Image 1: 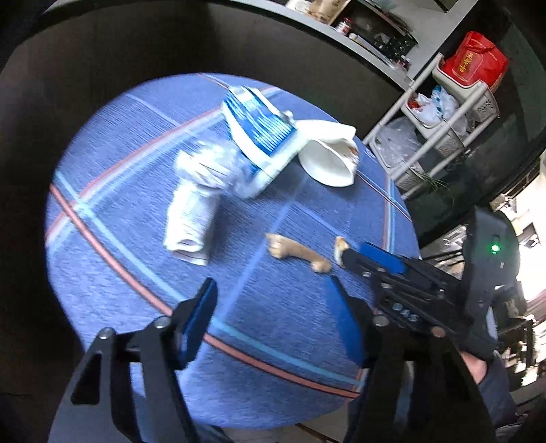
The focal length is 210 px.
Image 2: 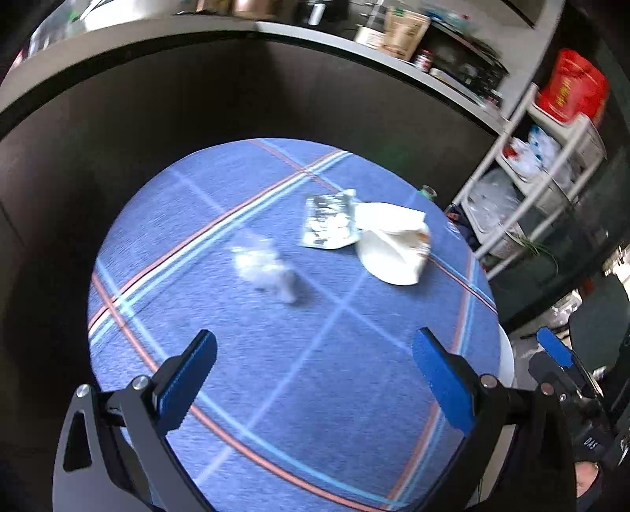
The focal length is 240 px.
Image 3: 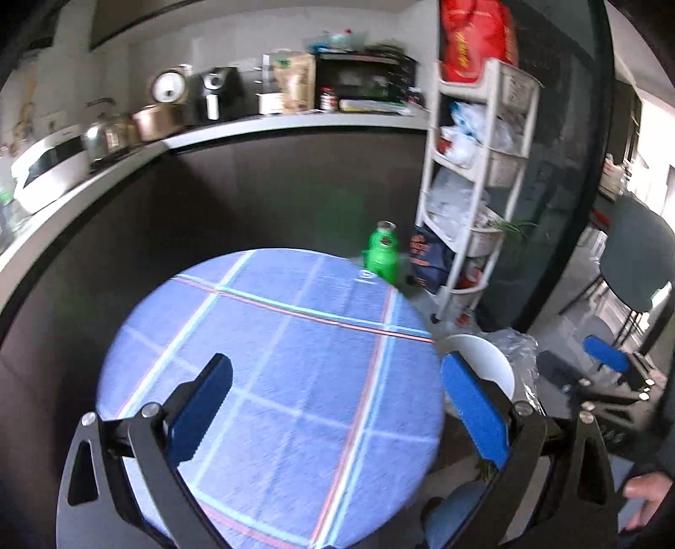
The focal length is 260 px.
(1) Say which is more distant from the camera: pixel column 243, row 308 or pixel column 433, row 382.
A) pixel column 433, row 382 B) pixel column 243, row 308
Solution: B
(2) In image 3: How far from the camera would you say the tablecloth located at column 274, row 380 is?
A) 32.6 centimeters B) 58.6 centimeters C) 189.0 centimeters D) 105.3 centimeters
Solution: A
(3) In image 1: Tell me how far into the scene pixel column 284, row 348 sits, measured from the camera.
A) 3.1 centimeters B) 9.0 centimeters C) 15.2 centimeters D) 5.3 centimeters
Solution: C
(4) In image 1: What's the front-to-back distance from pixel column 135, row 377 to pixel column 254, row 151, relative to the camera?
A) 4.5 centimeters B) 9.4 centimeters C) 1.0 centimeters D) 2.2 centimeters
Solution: B
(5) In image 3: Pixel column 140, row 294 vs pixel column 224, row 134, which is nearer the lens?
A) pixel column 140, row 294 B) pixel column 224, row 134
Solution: A
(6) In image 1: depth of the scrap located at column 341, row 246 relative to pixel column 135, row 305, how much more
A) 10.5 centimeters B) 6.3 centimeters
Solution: A
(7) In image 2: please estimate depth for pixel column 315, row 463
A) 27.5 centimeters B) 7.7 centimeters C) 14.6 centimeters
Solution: C
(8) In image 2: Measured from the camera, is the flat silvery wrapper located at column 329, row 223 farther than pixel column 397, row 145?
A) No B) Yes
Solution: A
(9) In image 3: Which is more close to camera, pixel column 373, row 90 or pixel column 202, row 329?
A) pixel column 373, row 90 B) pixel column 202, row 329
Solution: B
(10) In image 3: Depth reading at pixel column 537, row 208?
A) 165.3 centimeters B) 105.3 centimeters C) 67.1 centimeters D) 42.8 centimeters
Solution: C
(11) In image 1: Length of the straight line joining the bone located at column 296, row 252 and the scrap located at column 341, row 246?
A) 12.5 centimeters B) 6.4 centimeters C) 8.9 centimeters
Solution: B
